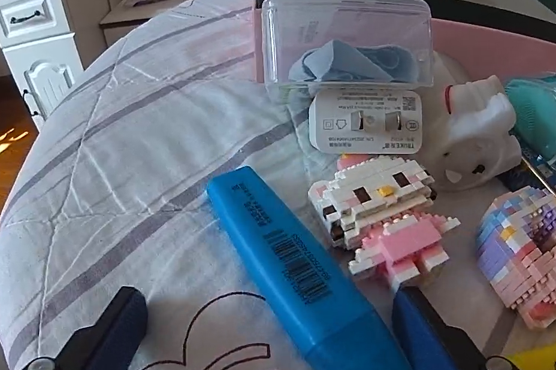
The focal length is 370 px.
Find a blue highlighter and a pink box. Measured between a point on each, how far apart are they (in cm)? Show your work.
Blue highlighter: pixel (305, 284), depth ≈ 10.3 cm
Pink box: pixel (523, 42), depth ≈ 17.2 cm
Difference across the image ≈ 18.8 cm
Depth difference = 17.2 - 10.3 = 6.9 cm
Distance = √(difference across the image² + depth difference²) = √(18.8² + 6.9²) = 20.0 cm
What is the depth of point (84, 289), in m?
0.117
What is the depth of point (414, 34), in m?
0.106
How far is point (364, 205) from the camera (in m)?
0.116
